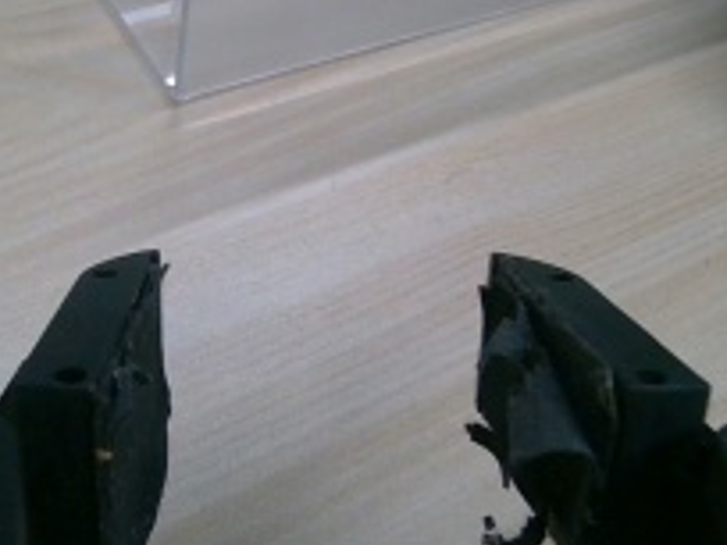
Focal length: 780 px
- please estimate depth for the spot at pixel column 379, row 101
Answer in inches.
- 8 inches
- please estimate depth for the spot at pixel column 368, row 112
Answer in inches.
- 8 inches
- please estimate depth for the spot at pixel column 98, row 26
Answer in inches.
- 8 inches
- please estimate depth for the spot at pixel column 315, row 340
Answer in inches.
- 6 inches
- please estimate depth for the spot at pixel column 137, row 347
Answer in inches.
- 3 inches
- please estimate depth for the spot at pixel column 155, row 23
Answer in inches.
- 8 inches
